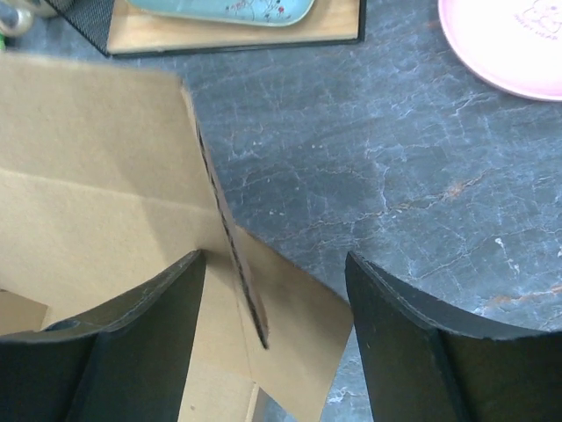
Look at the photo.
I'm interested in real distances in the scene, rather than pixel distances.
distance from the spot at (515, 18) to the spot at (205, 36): 302 millimetres
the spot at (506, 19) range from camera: 315 millimetres
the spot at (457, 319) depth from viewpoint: 77 millimetres
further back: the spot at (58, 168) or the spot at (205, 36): the spot at (205, 36)
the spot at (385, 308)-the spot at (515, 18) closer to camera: the spot at (385, 308)
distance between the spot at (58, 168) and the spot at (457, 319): 153 millimetres
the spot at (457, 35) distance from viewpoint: 311 millimetres
